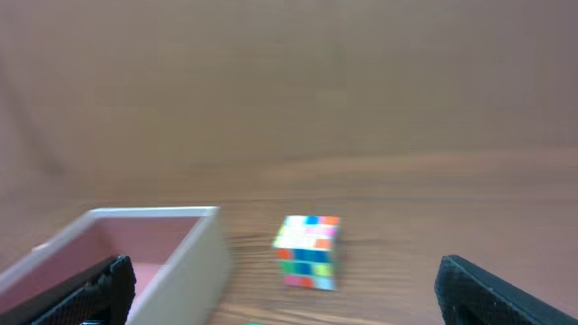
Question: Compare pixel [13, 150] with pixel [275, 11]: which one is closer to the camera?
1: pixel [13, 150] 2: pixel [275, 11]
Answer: 2

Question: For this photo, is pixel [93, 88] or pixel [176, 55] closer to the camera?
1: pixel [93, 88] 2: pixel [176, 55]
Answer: 2

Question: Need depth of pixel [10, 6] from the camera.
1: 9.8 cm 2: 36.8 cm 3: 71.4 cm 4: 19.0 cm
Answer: 3

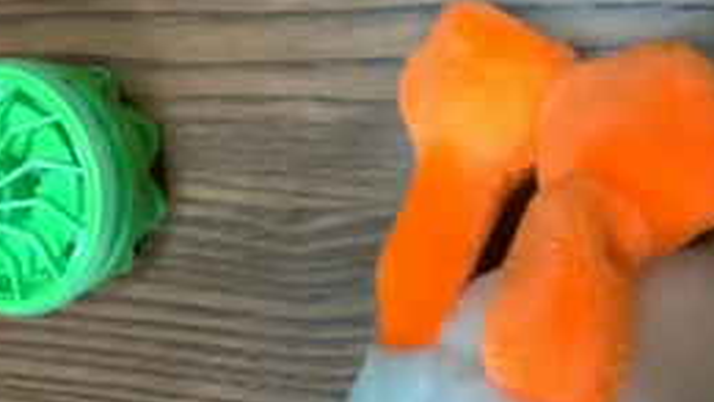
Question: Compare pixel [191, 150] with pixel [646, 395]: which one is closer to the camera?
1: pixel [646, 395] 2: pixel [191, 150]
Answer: 1

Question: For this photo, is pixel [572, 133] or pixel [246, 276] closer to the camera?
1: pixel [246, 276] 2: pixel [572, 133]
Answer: 2

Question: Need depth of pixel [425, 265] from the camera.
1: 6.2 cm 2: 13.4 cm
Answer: 2

